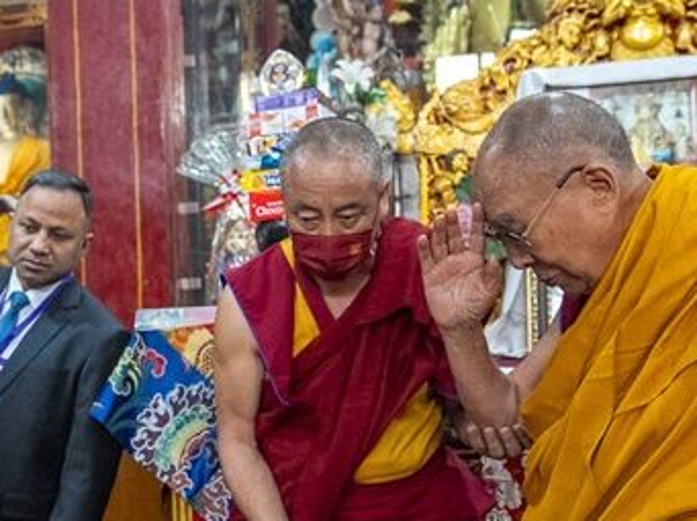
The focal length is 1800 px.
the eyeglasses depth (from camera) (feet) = 6.3
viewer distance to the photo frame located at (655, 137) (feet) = 10.8
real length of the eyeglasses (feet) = 0.4
